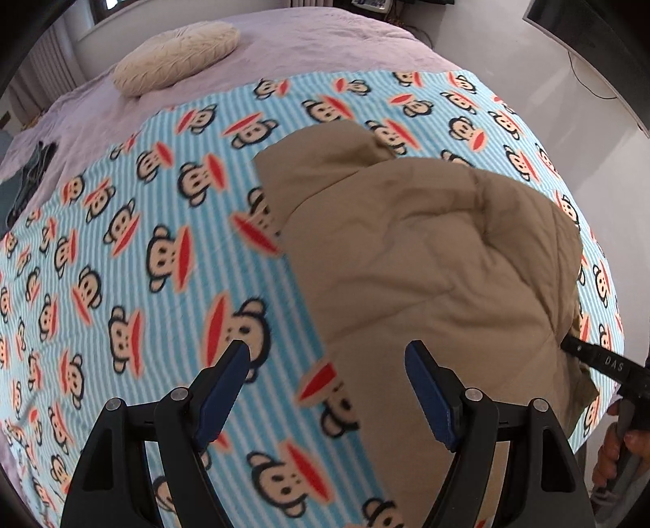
Input: Depth reading at point (x=141, y=338)?
Output: 215 mm
Input: how far away is point (x=317, y=355) from the camera in this shot
Output: 223 mm
Input: Point (x=212, y=227): how much farther than point (x=440, y=376)?
Output: 179 mm
Input: If you measured from the camera, how much farther would point (x=336, y=80) be than point (x=260, y=410)?
Output: 174 mm
